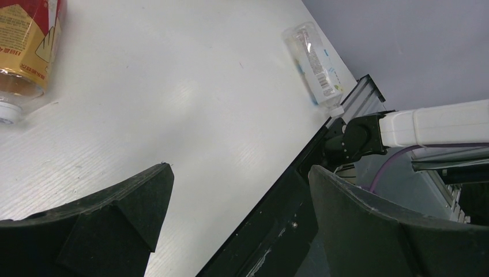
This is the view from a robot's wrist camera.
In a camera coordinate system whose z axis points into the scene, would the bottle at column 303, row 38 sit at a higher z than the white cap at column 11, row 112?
yes
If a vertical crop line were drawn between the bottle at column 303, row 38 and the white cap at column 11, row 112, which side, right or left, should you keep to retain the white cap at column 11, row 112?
left
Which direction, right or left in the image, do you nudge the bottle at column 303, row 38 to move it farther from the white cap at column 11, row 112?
right
